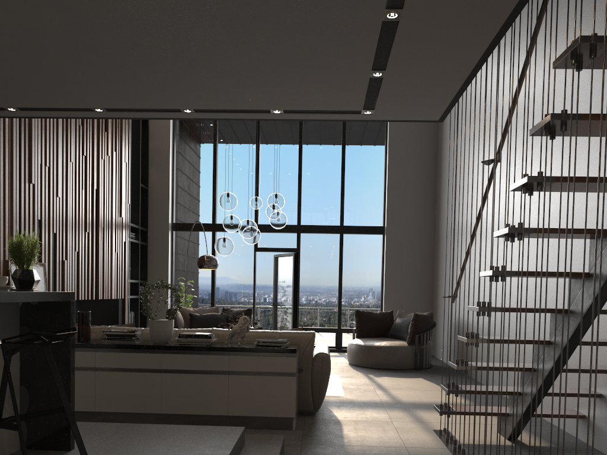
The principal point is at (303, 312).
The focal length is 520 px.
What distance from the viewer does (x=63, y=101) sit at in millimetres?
4111

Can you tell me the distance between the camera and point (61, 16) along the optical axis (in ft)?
9.26

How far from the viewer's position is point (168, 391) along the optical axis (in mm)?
4434

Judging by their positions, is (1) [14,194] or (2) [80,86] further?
(1) [14,194]

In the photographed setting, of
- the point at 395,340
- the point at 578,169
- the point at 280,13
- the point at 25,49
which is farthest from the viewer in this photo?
the point at 395,340

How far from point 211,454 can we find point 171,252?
8.05 m

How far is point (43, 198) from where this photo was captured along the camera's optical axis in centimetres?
614

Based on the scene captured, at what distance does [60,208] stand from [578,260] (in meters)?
5.88

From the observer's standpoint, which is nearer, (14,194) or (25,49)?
(25,49)

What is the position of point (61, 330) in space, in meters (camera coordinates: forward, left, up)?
(2.66, 1.24, -0.10)

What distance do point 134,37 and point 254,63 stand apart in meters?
0.73

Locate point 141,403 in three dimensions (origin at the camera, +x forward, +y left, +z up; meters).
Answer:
(4.45, 1.38, -0.79)

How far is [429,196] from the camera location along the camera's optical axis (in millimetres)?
10091

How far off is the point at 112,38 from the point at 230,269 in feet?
24.7

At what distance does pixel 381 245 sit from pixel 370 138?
7.00ft

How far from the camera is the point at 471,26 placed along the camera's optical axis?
2.84 metres

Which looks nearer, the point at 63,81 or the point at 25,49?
the point at 25,49

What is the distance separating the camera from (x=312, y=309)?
10521 mm

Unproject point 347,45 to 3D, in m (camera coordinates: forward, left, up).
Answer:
(3.08, -0.26, 1.58)

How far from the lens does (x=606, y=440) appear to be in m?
3.93

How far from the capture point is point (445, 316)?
912cm

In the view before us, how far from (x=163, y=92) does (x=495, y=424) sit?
13.1ft

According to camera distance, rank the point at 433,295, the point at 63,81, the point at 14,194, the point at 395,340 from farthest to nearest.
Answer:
1. the point at 433,295
2. the point at 395,340
3. the point at 14,194
4. the point at 63,81
